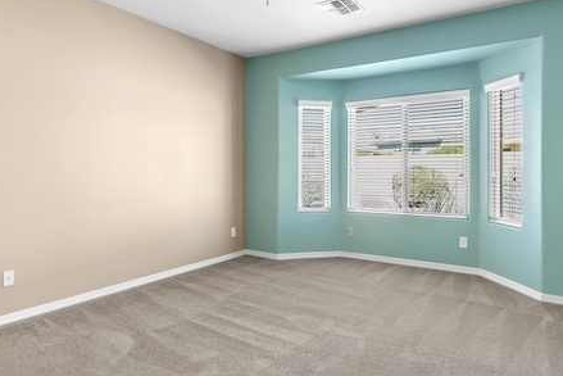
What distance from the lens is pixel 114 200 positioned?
12.6 ft

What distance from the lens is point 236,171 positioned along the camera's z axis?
5.31 metres

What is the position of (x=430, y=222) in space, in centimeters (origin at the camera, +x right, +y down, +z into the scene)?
(191, 44, 456)

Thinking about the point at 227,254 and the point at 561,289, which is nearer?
the point at 561,289

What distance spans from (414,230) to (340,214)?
1078mm

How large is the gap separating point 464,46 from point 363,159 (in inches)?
76.6

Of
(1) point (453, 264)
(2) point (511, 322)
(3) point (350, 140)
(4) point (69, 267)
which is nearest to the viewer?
(2) point (511, 322)

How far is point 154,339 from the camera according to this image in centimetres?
276

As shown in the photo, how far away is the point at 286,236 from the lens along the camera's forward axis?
515 centimetres

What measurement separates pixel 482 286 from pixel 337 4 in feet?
10.8

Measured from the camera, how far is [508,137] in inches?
151

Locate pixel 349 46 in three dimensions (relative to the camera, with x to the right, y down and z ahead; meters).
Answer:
(0.86, -1.77, 4.47)

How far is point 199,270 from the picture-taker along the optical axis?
4651mm

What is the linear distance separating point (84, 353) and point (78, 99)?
2.23m

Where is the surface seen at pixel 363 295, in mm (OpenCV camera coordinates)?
(827, 1071, 3620)

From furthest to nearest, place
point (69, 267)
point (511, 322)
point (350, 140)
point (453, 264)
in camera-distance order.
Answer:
point (350, 140)
point (453, 264)
point (69, 267)
point (511, 322)

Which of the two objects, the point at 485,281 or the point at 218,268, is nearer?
the point at 485,281

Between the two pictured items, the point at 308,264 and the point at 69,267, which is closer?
the point at 69,267

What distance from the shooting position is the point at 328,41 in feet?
15.1

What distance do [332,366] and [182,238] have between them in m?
2.76

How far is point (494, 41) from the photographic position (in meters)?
3.53

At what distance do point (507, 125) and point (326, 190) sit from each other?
242 centimetres

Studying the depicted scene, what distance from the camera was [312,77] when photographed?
5.05m
